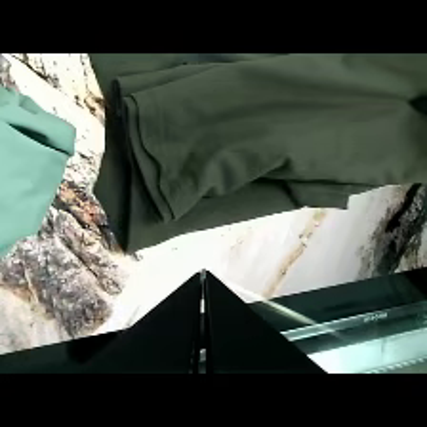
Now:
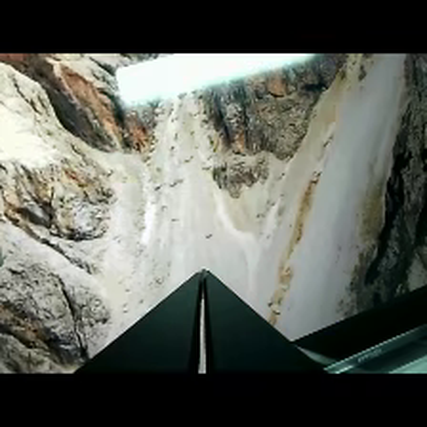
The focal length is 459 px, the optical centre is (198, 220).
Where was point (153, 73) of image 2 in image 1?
out of view
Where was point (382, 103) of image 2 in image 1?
out of view
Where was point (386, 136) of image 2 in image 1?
out of view
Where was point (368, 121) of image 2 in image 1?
out of view
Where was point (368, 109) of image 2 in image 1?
out of view
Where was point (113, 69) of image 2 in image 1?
out of view
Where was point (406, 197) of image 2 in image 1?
out of view
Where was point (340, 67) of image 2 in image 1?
out of view
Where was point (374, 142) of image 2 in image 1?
out of view
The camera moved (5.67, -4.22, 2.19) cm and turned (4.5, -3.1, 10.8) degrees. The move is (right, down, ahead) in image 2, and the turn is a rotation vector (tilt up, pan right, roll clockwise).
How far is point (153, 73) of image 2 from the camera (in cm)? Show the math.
In image 1: out of view, so can't triangulate
Depth by eye ≈ 34.1 cm
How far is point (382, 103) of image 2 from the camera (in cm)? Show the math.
In image 1: out of view, so can't triangulate
Depth by eye ≈ 37.9 cm
